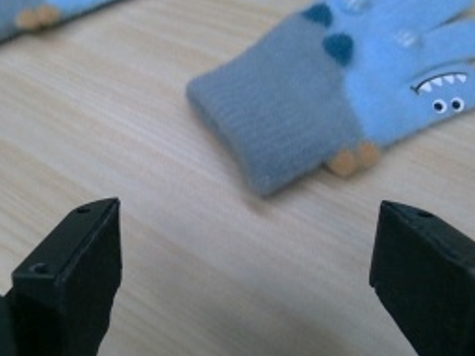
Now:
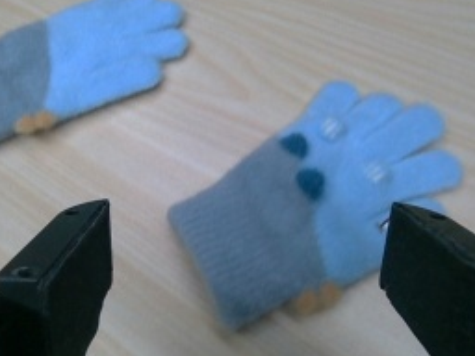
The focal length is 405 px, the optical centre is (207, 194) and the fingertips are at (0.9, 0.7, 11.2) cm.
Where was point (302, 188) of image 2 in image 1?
[330, 54]
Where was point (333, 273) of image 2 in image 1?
[370, 132]
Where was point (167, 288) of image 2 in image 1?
[189, 165]
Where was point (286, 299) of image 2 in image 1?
[323, 157]
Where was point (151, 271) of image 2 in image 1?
[171, 152]
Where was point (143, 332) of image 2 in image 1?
[167, 209]
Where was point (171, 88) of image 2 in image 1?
out of view
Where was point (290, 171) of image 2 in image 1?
[315, 39]
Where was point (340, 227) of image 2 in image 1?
[373, 90]
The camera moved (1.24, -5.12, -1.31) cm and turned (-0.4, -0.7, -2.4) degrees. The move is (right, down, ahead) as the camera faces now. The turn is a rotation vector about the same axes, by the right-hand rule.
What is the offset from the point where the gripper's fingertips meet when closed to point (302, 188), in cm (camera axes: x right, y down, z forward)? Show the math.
In image 1: (330, 54)
Lens distortion: small
With the camera's turn undone = (330, 54) rotated by (0.4, 0.7, 2.4) degrees = (342, 56)
Shift in y = 56 − 188 = -132 px
Pixels from centre = 56 − 194 = -138 px
Depth = (focal length × move down − pixels from centre × move ahead) ÷ shift = (405 × (-5.12) − (-138) × (-1.31)) ÷ (-132) = (-2073.6 − 180.78) ÷ (-132) = -2254.38 ÷ (-132) = 17.1 cm
Right of the camera = (x − centre x) × depth ÷ focal length = (302 − 207) × 17.1 ÷ 405 = 4.0 cm
Down from the camera = (y − centre y) × depth ÷ focal length = (188 − 194) × 17.1 ÷ 405 = -0.3 cm
From the fingertips = (right, down, depth) − fingertips = (4.0, -0.3, 17.1) − (0.9, 0.7, 11.2) = (3.1, -1.0, 5.9) cm
Is that point where the fingertips would close? no
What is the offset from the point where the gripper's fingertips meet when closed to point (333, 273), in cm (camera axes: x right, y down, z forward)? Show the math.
In image 1: (370, 132)
Lens distortion: small
With the camera's turn undone = (370, 132) rotated by (0.4, 0.7, 2.4) degrees = (378, 136)
Shift in y = 136 − 273 = -137 px
Pixels from centre = 136 − 194 = -58 px
Depth = (focal length × move down − pixels from centre × move ahead) ÷ shift = (405 × (-5.12) − (-58) × (-1.31)) ÷ (-137) = (-2073.6 − 75.98) ÷ (-137) = -2149.58 ÷ (-137) = 15.7 cm
Right of the camera = (x − centre x) × depth ÷ focal length = (333 − 207) × 15.7 ÷ 405 = 4.9 cm
Down from the camera = (y − centre y) × depth ÷ focal length = (273 − 194) × 15.7 ÷ 405 = 3.1 cm
From the fingertips = (right, down, depth) − fingertips = (4.9, 3.1, 15.7) − (0.9, 0.7, 11.2) = (4.0, 2.4, 4.5) cm
Is that point where the fingertips would close? no
